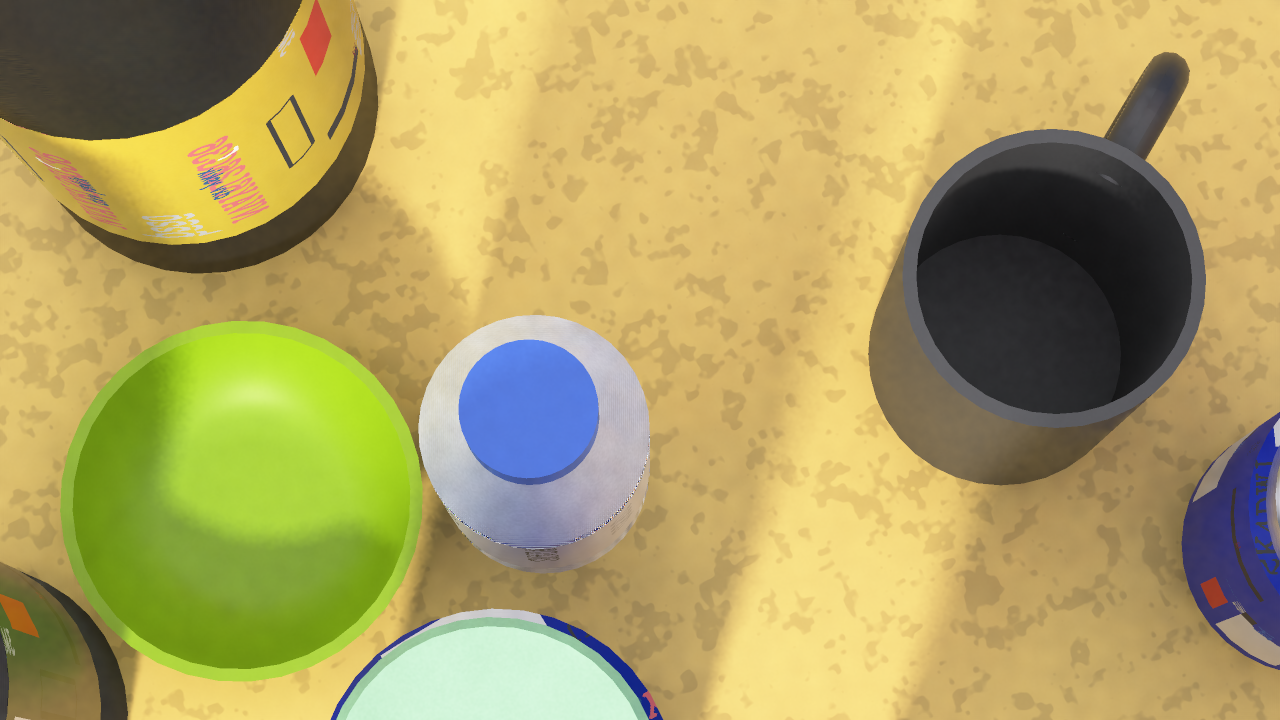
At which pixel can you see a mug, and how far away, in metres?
(1040, 295), 0.809 metres

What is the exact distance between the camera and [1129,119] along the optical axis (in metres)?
0.721

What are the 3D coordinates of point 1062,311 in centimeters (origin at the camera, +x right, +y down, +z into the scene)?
(10.5, -1.2, 80.8)

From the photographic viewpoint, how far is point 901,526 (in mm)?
805

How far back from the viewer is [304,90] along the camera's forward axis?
70.7cm

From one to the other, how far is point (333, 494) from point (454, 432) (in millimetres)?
96

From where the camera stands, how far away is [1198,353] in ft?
2.660

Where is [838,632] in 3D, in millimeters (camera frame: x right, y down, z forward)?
(49, 67, 801)

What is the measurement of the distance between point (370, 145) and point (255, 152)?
106 millimetres

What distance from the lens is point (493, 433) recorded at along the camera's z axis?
0.695 metres

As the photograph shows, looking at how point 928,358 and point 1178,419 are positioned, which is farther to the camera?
point 1178,419

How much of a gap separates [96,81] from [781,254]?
24.5 cm

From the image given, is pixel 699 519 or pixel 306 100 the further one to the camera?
pixel 699 519

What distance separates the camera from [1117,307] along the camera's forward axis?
80.1cm

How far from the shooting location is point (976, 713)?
79.8 centimetres

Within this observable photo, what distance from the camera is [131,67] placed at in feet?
2.005

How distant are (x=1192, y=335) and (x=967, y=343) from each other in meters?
0.115
